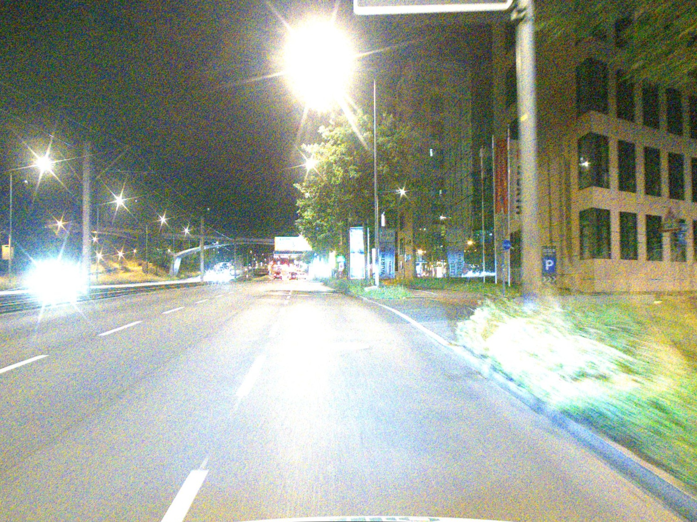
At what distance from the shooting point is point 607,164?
34.4 metres

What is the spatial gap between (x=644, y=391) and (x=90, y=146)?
3368 centimetres

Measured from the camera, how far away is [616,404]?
19.3 feet

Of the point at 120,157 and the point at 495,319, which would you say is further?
the point at 120,157

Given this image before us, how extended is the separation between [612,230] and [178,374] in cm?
2932

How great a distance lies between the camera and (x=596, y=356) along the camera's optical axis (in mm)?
7163

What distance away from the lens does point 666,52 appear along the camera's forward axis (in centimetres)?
659

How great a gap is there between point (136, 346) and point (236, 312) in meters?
8.48

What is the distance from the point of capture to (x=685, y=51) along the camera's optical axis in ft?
20.4

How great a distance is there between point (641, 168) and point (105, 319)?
2915 centimetres

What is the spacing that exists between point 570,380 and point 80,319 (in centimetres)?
1278

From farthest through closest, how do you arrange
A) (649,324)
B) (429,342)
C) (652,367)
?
(429,342)
(649,324)
(652,367)

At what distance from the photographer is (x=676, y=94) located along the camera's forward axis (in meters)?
39.8

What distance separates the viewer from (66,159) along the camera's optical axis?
35120 mm

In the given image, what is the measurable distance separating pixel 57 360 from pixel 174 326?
5626 millimetres

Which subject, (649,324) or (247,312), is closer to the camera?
(649,324)

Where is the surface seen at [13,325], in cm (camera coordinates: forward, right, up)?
(1474, -702, -129)

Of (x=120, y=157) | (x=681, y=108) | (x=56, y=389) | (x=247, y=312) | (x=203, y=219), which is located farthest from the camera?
(x=203, y=219)

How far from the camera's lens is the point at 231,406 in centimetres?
723

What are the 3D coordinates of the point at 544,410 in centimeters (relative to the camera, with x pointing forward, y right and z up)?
(715, 200, -145)

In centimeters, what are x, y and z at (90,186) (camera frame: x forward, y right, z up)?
(3494, -1282, 354)

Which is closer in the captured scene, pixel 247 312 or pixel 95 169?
pixel 247 312

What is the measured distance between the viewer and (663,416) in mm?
5390
